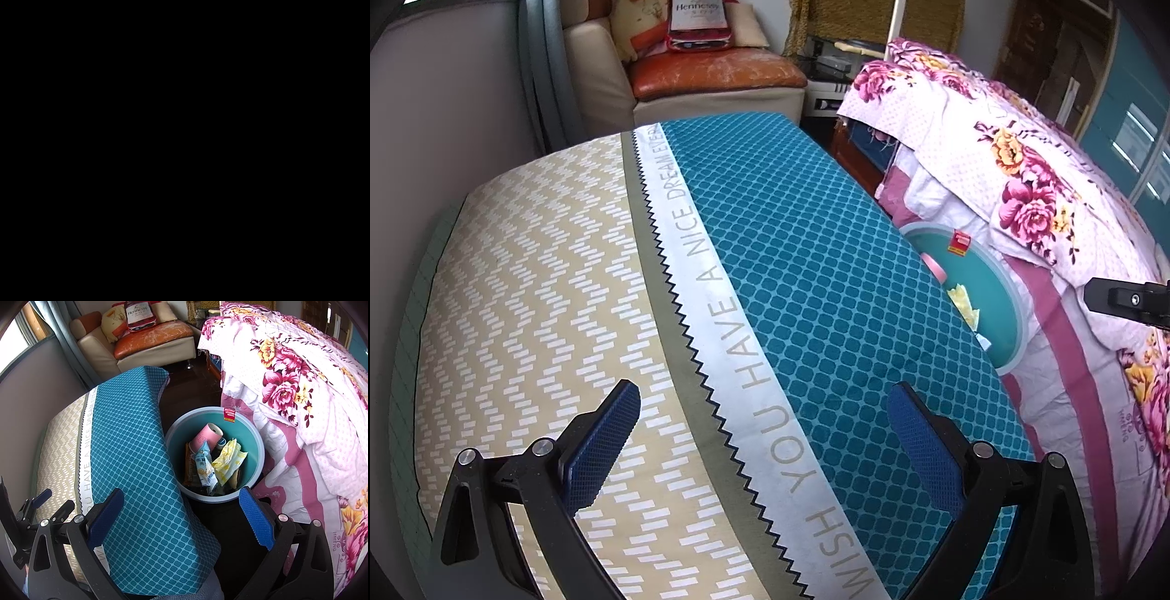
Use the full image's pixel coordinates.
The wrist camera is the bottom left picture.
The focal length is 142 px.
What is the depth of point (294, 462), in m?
0.274
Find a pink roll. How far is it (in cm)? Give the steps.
Pixel: (207, 438)
Opposite edges: (198, 432), (214, 447)
Span in the image = √((214 - 198)² + (447 - 432)²) = 22 px
Physical span ≈ 6.1 cm
Distance from the camera = focal length × physical span / span in the image = 142 × 6.1 / 22 = 39.4 cm
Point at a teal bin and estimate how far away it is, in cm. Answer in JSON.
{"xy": [254, 441], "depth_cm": 31.7}
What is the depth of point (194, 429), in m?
0.398
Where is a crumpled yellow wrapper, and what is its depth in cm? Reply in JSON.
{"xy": [229, 461], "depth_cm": 32.8}
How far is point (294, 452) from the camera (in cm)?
25.7
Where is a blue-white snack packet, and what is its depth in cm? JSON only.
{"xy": [204, 469], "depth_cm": 32.2}
